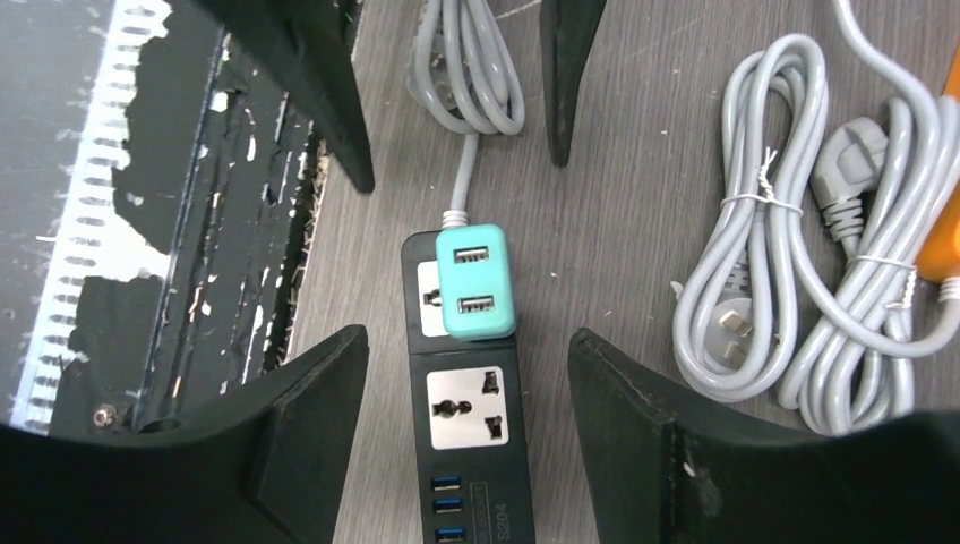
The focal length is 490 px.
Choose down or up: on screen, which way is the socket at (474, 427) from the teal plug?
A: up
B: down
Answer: B
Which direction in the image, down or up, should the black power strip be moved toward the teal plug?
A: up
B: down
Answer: A
